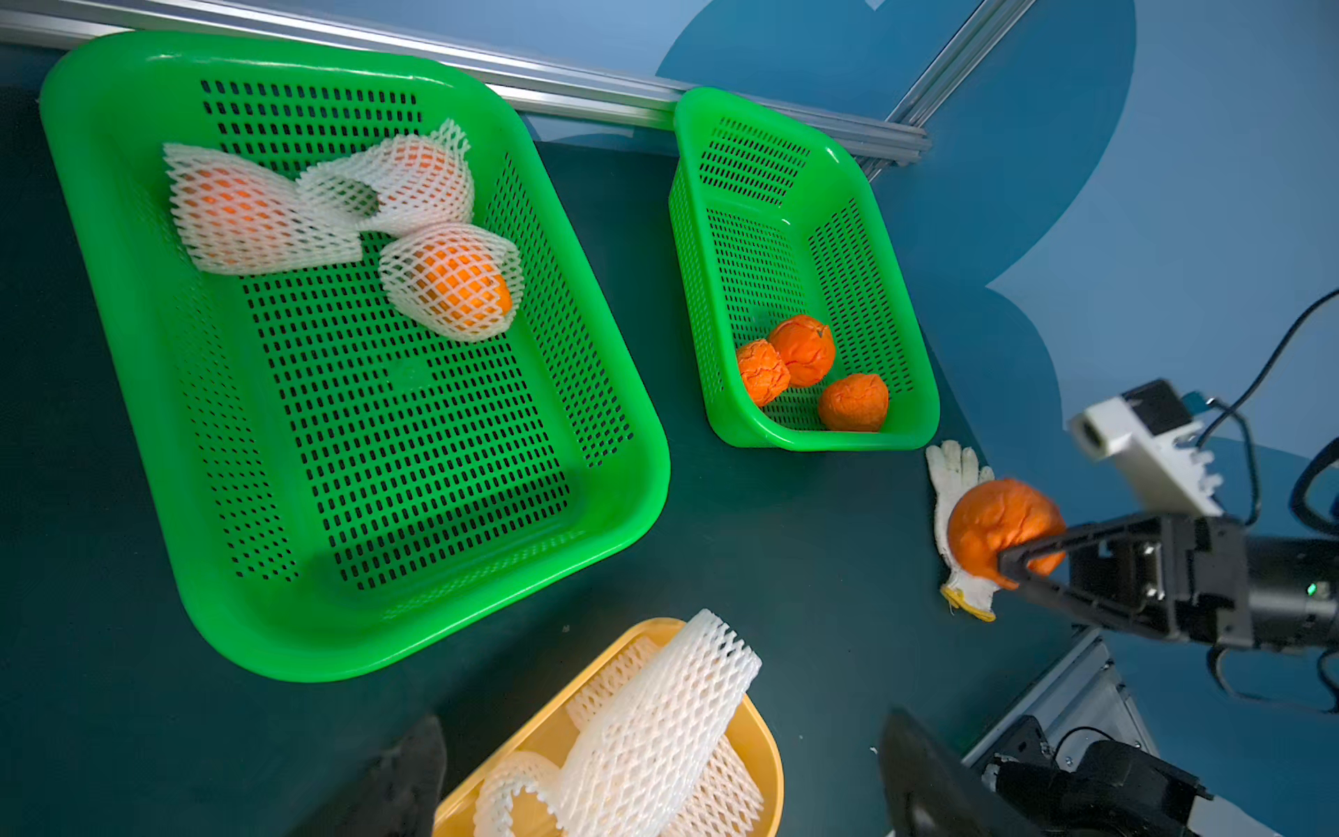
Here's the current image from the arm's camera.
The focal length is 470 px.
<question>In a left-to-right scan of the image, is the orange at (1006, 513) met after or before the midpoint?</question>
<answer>after</answer>
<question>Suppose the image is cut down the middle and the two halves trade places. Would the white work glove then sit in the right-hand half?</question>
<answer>no</answer>
